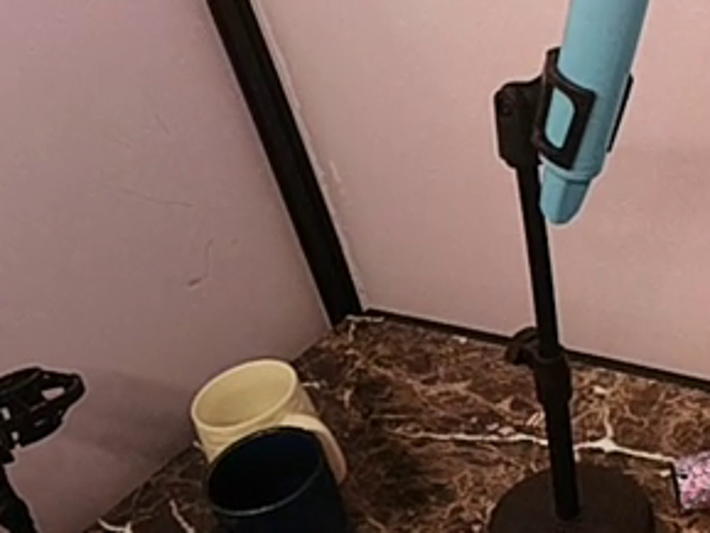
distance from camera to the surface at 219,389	26.9 in
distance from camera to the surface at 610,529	20.0 in
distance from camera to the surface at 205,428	24.7 in
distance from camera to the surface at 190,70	31.4 in
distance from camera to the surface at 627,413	24.8 in
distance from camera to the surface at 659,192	23.8 in
